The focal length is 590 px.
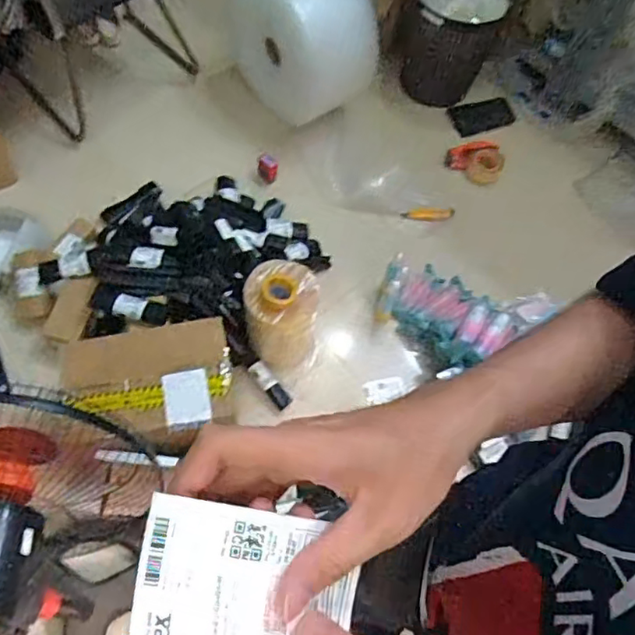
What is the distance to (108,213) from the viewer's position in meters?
1.996

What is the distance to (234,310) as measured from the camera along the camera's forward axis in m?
1.628

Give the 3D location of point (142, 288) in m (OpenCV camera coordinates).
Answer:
(-0.483, -0.080, 1.598)

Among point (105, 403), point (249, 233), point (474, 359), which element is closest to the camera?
point (105, 403)

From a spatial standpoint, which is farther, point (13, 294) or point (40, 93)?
point (40, 93)

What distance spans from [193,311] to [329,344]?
0.412 metres

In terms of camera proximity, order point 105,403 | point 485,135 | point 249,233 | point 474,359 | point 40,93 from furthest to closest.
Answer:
point 485,135 > point 40,93 > point 249,233 > point 474,359 > point 105,403

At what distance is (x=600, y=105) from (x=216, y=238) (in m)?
1.450

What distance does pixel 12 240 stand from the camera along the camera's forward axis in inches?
67.19

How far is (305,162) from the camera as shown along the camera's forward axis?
1.988 meters

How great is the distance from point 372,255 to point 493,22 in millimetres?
935

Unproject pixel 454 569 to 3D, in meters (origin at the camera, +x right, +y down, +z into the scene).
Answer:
(0.109, 0.204, 0.488)

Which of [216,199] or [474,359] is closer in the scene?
[474,359]

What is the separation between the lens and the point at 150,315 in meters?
1.540

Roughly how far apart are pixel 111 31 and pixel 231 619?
2.426 meters

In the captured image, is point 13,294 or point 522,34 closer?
point 13,294

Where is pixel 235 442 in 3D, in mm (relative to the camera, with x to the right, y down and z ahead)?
(-40, 60, 283)

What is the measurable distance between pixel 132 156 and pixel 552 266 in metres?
1.500

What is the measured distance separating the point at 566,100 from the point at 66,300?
6.148 feet

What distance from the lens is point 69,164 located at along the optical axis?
206.1 cm

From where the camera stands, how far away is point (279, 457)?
285mm

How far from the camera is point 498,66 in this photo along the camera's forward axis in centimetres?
223.8

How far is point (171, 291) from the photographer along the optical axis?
1.587 m
